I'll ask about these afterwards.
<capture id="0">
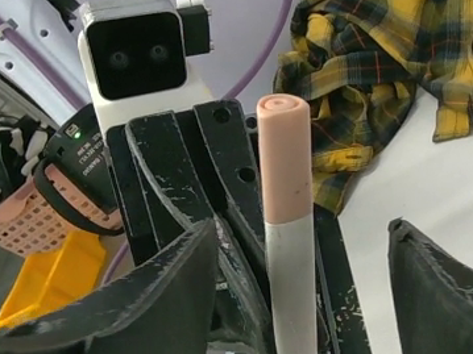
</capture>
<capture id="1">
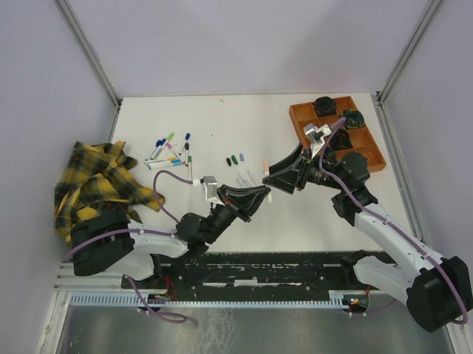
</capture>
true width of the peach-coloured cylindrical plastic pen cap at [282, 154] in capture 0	1.1 cm
